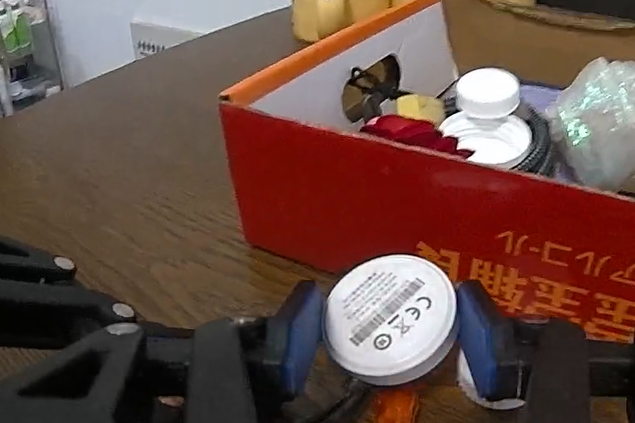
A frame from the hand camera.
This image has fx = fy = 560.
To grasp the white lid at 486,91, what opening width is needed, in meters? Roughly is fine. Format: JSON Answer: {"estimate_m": 0.03}
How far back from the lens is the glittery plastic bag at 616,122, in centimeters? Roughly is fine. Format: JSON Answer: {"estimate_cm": 22}
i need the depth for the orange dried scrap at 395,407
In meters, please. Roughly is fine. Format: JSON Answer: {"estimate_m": 0.16}
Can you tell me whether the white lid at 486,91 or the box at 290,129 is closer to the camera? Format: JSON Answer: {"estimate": "box"}
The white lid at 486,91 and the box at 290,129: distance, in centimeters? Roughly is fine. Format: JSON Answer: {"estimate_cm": 10}
